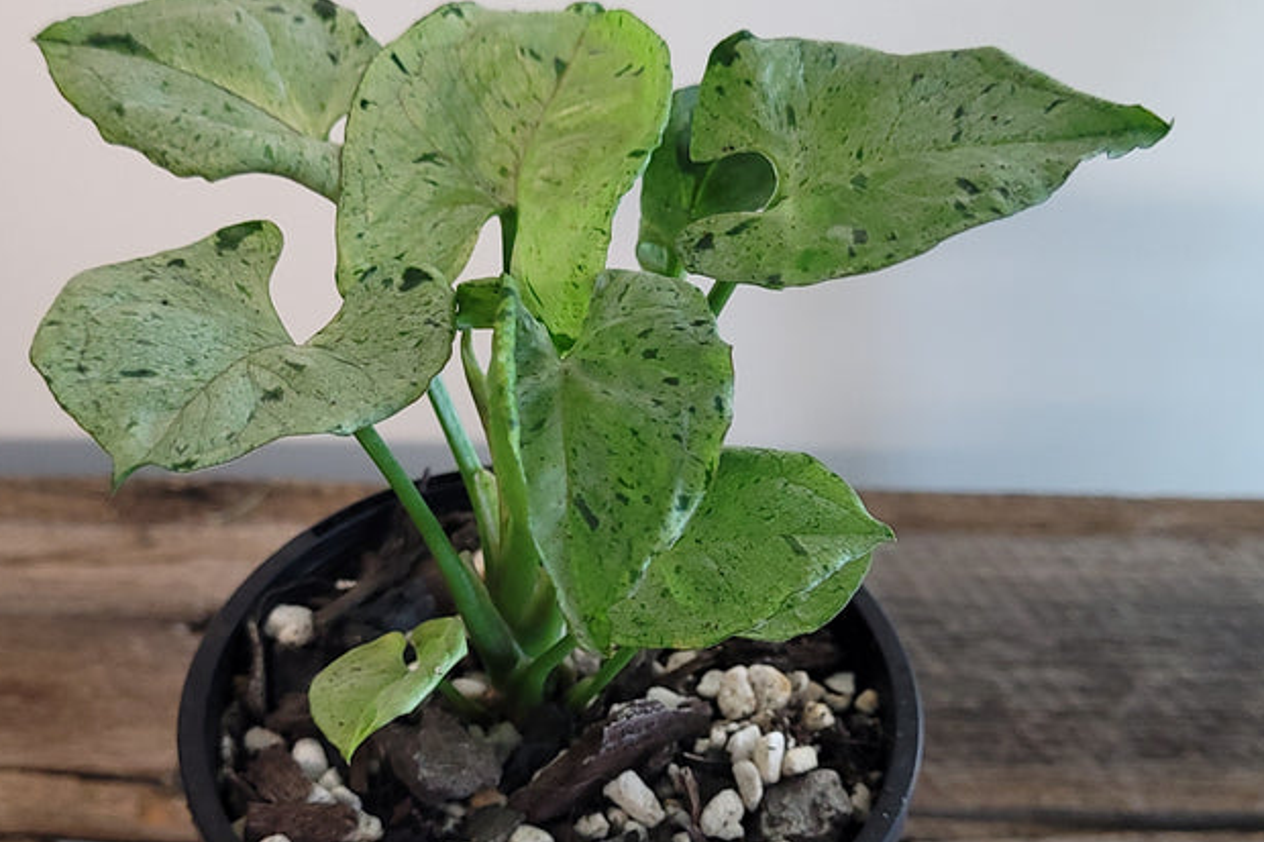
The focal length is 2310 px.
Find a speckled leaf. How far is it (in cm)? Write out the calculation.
Position in the image: (877, 153)
Endpoints: (653, 211), (1150, 113)
Apparent size = √((1150 - 653)² + (211 - 113)²) = 507 px
Real size ≈ 8.2 cm
Depth = focal length × real size / apparent size = 2310 × 8.2 / 507 = 37.4 cm
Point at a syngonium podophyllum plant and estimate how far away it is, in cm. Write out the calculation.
Position in the image: (555, 306)
Endpoints: (58, 298), (1150, 143)
Apparent size = √((1150 - 58)² + (298 - 143)²) = 1103 px
Real size ≈ 17.8 cm
Depth = focal length × real size / apparent size = 2310 × 17.8 / 1103 = 37.3 cm
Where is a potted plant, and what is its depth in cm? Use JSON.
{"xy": [553, 610], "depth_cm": 43.4}
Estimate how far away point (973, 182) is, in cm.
36.4
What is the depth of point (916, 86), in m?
0.381
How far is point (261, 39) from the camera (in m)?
0.404
